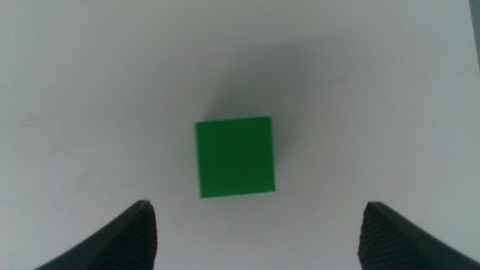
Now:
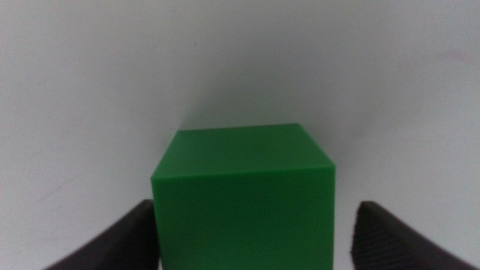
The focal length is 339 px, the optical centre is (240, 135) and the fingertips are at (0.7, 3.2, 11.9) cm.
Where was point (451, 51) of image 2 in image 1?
[338, 77]
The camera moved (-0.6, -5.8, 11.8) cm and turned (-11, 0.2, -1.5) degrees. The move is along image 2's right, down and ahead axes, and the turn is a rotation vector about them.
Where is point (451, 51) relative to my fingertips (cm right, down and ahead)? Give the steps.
Match in image 1: (338, 77)
Lens distortion: small
Without the rotation = (338, 77) rotated by (11, -0.2, 1.5) degrees = (344, 10)
Shift in x = 344 - 451 = -107 px
Pixels from centre = 344 - 240 = 104 px
Depth = (focal length * move right - pixels from centre * move ahead) / shift = (339 * (-0.6) - 104 * 11.8) / (-107) = (-203.4 - 1227.2) / (-107) = -1430.6 / (-107) = 13.4 cm
Right of the camera = (x - centre x) * depth / focal length = (451 - 240) * 13.4 / 339 = 8.3 cm
Down from the camera = (y - centre y) * depth / focal length = (51 - 135) * 13.4 / 339 = -3.3 cm
Offset = (right, down, depth) - fingertips = (8.3, -3.3, 13.4) - (0.7, 3.2, 11.9) = (7.6, -6.5, 1.5) cm
Would closing now pinch that exact spot? no
